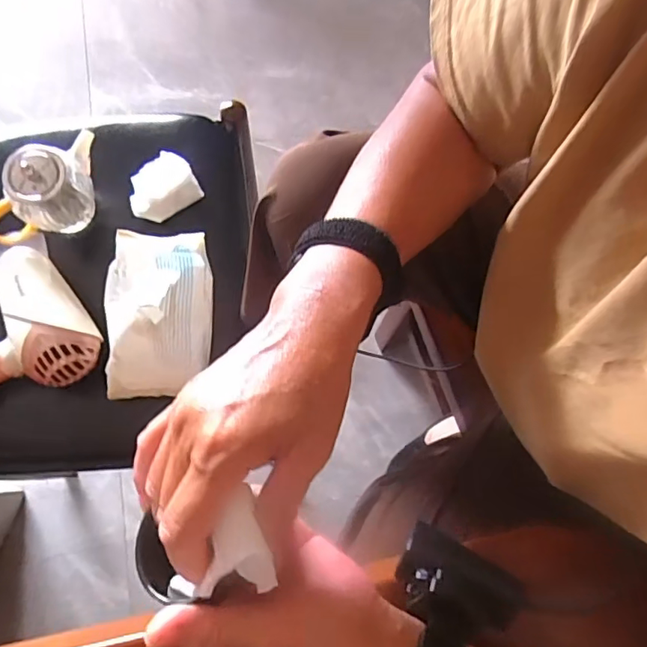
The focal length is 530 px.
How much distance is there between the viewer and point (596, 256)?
284 mm

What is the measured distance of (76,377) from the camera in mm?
552

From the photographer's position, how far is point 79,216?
614 mm

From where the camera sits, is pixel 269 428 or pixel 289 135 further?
pixel 289 135

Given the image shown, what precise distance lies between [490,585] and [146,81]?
129.5cm

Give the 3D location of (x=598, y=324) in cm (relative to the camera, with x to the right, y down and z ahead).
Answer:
(14.4, 0.1, 27.6)

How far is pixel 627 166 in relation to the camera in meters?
0.238

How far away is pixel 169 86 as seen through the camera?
1235 millimetres

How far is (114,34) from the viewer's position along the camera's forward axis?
4.313ft

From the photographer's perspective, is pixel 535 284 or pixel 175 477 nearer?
pixel 175 477

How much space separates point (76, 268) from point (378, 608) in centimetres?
54.9

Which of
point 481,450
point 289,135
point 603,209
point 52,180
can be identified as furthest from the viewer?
point 289,135

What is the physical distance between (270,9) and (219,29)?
13.9 cm

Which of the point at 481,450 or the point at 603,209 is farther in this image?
the point at 481,450

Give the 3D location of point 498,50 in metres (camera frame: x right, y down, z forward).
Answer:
(0.094, -0.147, 0.284)

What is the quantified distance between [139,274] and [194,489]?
0.416 metres

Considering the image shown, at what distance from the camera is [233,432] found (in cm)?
22.4

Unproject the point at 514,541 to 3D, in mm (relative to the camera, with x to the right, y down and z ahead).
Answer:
(141, 162, 391)

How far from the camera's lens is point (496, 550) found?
1.277ft

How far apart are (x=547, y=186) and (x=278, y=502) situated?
0.712ft

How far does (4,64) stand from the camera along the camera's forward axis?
1.235 m

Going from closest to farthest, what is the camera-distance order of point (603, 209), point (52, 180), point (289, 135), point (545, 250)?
1. point (603, 209)
2. point (545, 250)
3. point (52, 180)
4. point (289, 135)

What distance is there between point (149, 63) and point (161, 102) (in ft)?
0.321
